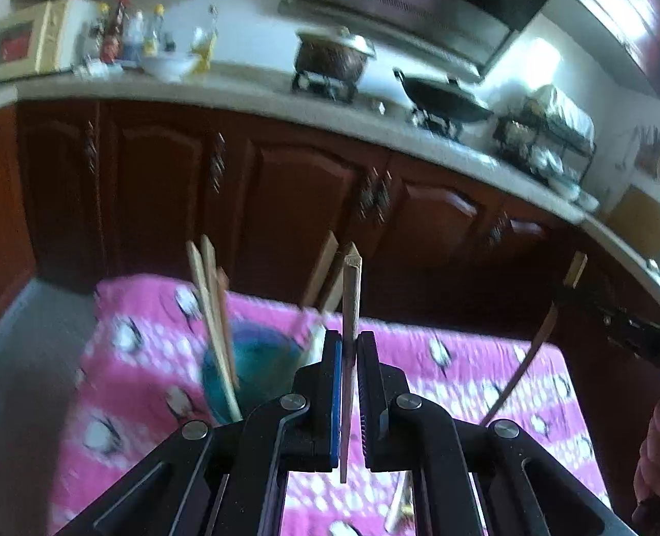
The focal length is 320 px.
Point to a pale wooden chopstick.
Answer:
(351, 285)

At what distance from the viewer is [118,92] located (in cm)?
57.0

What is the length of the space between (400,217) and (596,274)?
730 millimetres

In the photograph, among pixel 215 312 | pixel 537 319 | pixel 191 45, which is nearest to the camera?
pixel 215 312

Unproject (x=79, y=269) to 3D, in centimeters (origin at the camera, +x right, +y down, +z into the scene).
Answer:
(-90.7, 0.6, 87.8)

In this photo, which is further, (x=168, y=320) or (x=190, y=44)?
(x=190, y=44)

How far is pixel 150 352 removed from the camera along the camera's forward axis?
0.355m

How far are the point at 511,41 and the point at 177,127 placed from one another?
1.245m

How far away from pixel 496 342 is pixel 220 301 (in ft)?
1.580

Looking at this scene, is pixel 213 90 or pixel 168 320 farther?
pixel 213 90

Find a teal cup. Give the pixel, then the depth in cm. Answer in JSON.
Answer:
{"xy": [248, 367], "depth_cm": 30.5}

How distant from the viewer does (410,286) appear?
1015mm

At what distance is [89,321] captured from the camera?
88.5 cm

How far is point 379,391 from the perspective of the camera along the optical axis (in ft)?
0.289

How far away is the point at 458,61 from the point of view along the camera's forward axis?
1.024m

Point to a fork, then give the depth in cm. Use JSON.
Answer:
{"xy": [400, 500], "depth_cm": 29.7}

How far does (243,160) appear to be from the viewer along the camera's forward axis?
0.741 meters

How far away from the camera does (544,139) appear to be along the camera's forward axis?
43.35 inches

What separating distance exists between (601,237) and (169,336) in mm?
1237

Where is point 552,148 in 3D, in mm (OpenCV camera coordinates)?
(1065, -580, 1171)
